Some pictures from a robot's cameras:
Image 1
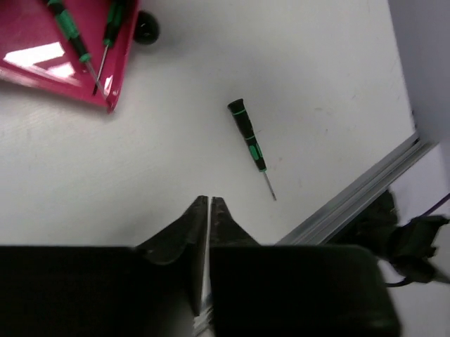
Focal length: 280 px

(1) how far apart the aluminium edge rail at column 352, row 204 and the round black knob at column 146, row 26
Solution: 406 mm
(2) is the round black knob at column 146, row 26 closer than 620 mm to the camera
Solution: yes
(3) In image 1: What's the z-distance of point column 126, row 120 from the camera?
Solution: 286 mm
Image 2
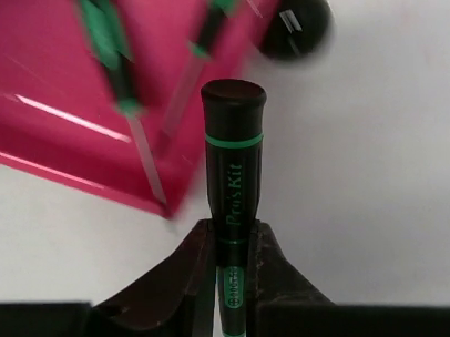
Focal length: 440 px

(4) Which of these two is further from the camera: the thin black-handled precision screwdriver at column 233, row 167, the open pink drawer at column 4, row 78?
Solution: the open pink drawer
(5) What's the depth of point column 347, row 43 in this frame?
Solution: 188 mm
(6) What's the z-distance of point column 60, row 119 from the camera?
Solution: 197 mm
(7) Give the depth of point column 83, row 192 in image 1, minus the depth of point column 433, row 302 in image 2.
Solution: 40 mm
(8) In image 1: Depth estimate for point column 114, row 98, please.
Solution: 252 mm
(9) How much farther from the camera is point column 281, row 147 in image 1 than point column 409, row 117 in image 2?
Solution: 187 mm
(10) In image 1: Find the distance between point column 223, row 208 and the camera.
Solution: 124 mm
